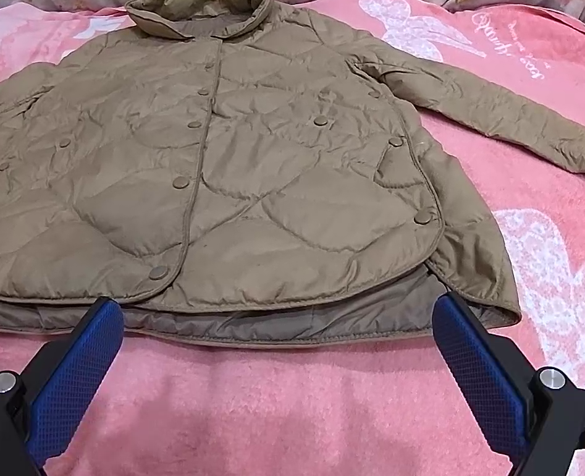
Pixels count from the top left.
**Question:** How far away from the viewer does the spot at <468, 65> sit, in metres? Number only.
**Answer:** 0.521

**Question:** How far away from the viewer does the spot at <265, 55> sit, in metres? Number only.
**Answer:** 0.481

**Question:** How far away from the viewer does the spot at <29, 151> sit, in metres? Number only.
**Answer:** 0.329

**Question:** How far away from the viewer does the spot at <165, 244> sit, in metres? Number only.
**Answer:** 0.246

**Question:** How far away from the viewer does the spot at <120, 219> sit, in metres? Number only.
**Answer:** 0.254

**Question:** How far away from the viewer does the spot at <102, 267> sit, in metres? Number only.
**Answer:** 0.223

